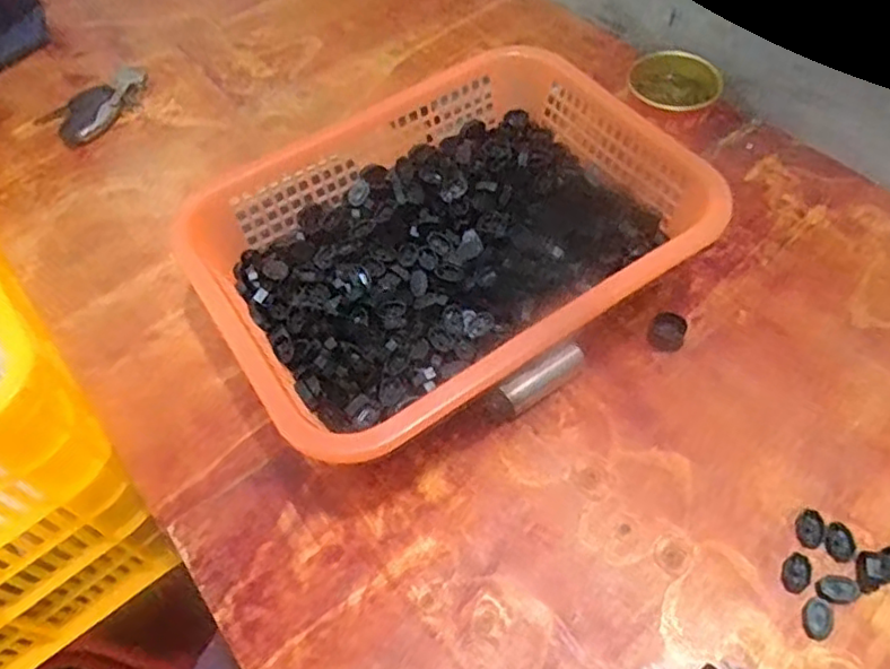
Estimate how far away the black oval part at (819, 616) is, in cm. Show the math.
Edges: (817, 597), (817, 640)
True size ≈ 2.5 cm
Apparent size = 640 − 597 = 43 px
Focal length ≈ 690 px
Distance = focal length × true size / apparent size = 690 × 2.5 / 43 = 40.1 cm
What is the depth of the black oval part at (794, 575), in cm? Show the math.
Edges: (796, 552), (796, 594)
True size ≈ 2.5 cm
Apparent size = 594 − 552 = 42 px
Distance = focal length × true size / apparent size = 690 × 2.5 / 42 = 41.1 cm
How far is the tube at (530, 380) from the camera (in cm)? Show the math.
Edges: (491, 411), (582, 349)
True size ≈ 7.7 cm
Apparent size = √((582 − 491)² + (411 − 349)²) = 110 px
Distance = focal length × true size / apparent size = 690 × 7.7 / 110 = 48.3 cm
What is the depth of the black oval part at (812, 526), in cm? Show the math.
Edges: (810, 509), (810, 548)
True size ≈ 2.4 cm
Apparent size = 548 − 509 = 39 px
Distance = focal length × true size / apparent size = 690 × 2.4 / 39 = 42.5 cm
